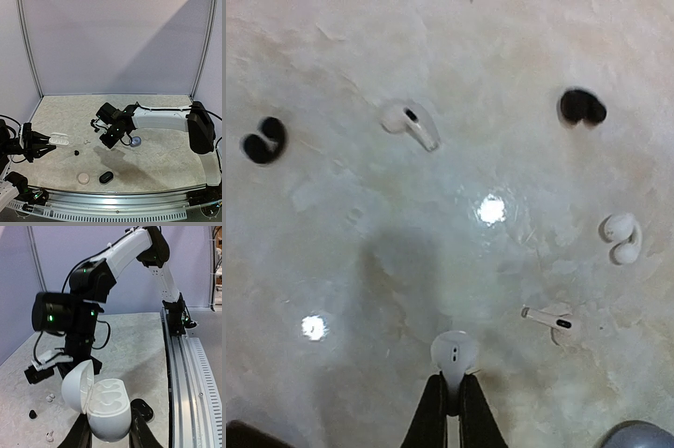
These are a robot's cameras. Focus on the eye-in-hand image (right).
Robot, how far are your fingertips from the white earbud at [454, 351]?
The fingertips are 0.6 inches from the white earbud at [454, 351].

